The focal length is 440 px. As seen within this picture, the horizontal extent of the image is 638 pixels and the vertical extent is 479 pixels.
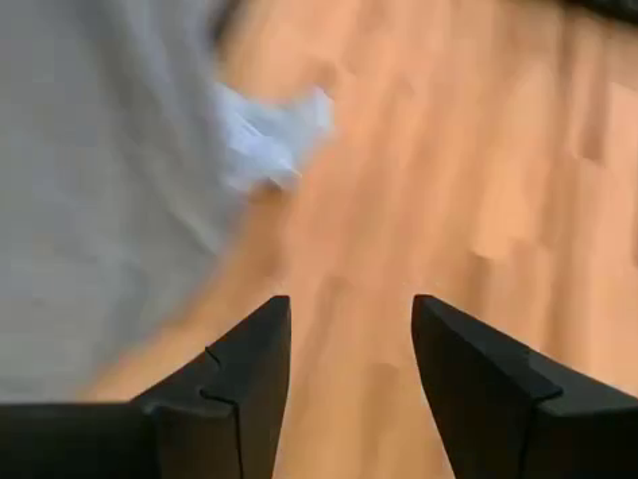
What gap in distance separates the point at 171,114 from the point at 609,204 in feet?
1.52

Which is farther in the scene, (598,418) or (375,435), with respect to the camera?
(375,435)

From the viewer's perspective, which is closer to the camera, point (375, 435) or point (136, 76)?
point (136, 76)

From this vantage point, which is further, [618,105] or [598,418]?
[618,105]

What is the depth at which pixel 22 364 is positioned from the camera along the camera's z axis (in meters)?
0.30

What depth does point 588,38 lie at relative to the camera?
554 millimetres

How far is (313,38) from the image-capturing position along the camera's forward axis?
497mm

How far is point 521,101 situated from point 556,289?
0.22m

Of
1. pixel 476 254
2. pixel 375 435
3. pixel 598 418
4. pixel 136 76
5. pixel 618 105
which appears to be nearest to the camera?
pixel 598 418

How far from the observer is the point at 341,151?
1.502 ft

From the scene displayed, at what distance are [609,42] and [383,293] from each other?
45.4 cm

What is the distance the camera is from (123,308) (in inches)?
12.26

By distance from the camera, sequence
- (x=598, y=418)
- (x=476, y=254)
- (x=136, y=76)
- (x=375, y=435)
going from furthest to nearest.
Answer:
1. (x=476, y=254)
2. (x=375, y=435)
3. (x=136, y=76)
4. (x=598, y=418)

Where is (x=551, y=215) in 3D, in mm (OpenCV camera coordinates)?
(249, -26, 469)

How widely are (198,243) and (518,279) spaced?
316 millimetres

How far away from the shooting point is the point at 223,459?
0.172 ft

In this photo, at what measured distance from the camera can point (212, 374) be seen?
0.07 metres

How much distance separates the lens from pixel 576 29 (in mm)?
556

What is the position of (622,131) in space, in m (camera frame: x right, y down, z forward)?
(0.360, -0.128, 0.516)

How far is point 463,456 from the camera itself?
0.08 m

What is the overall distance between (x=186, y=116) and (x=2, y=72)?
114 millimetres

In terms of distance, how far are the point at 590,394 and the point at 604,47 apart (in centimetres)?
64.7

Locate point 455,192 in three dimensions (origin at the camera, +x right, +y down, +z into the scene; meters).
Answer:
(0.144, -0.050, 0.462)
